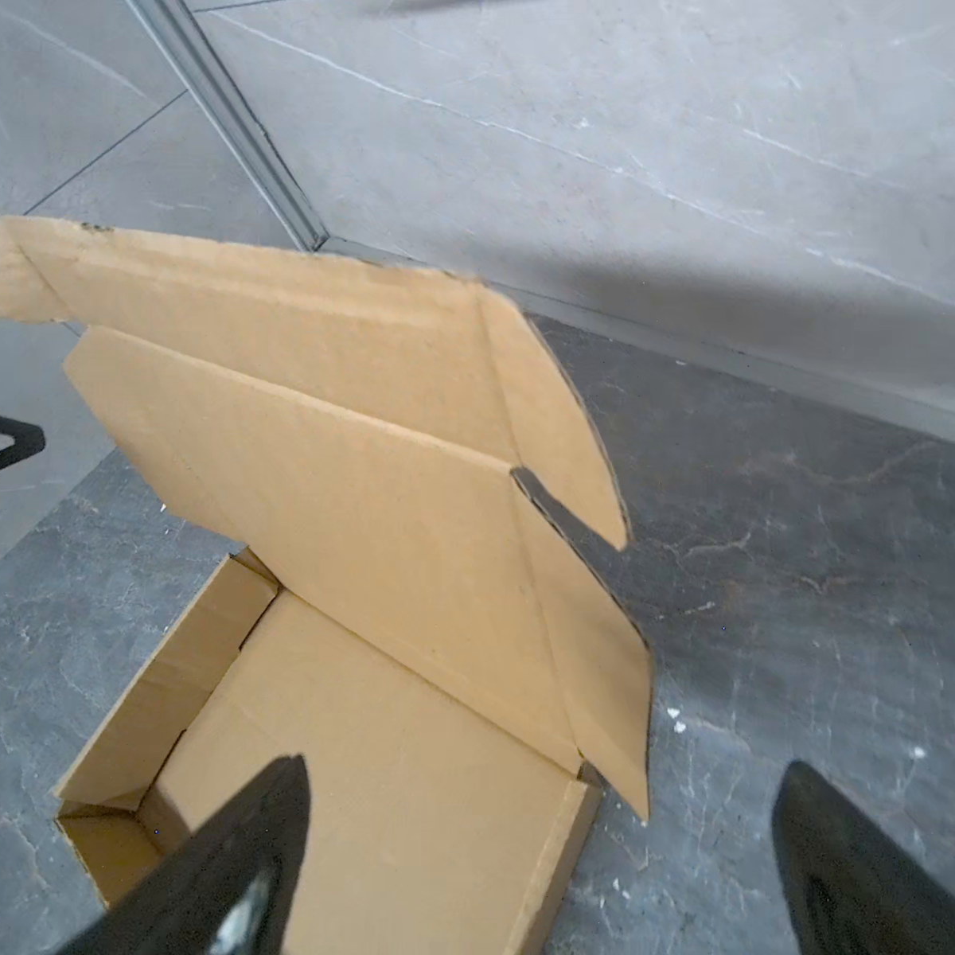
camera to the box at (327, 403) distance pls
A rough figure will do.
Somewhere near 7 in.
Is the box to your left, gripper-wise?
Yes.
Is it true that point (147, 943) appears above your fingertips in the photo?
No.
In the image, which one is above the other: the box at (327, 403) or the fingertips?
The box at (327, 403) appears above the fingertips in the image.
